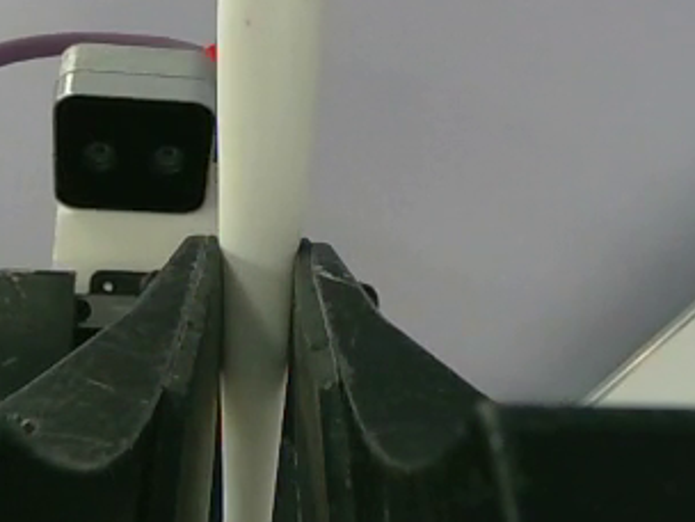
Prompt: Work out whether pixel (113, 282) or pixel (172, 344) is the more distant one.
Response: pixel (113, 282)

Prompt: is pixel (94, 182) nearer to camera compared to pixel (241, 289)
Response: no

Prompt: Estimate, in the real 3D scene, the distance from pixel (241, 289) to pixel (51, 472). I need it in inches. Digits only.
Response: 3.7

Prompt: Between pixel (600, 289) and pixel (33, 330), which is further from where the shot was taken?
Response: pixel (600, 289)

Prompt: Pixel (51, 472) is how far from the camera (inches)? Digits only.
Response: 1.6

